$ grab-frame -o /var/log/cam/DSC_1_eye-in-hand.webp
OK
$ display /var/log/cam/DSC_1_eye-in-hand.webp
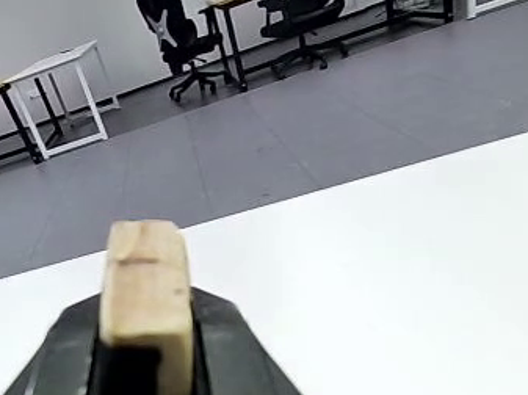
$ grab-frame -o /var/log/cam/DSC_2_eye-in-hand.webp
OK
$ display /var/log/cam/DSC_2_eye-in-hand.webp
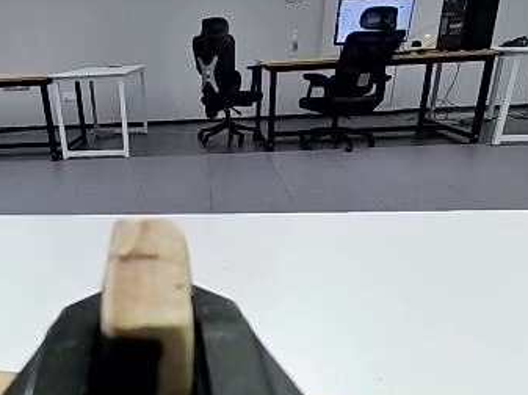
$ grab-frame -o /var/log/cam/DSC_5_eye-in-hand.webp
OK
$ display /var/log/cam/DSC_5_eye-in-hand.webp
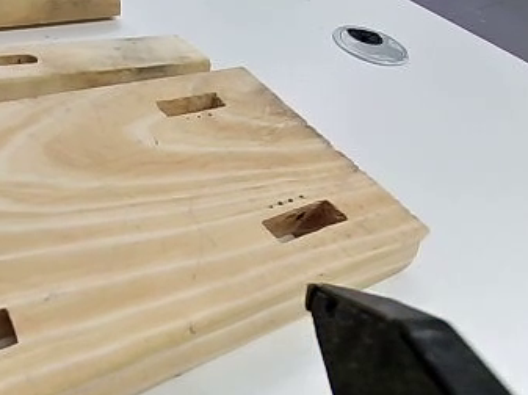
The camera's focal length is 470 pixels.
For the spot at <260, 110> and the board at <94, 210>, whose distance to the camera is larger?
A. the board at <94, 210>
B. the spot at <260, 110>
B

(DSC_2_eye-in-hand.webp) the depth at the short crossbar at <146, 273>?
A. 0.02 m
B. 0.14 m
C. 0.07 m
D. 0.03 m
C

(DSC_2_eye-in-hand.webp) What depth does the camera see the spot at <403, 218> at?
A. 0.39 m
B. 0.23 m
A

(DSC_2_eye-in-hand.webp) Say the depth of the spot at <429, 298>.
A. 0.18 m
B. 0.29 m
B

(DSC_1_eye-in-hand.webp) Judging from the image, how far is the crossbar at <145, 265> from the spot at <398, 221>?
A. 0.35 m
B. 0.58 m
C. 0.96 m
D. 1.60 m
A

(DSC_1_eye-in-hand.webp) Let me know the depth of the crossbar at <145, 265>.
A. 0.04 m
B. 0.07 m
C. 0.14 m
B

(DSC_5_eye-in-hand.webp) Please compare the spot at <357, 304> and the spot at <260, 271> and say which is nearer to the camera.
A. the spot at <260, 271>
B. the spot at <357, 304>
B

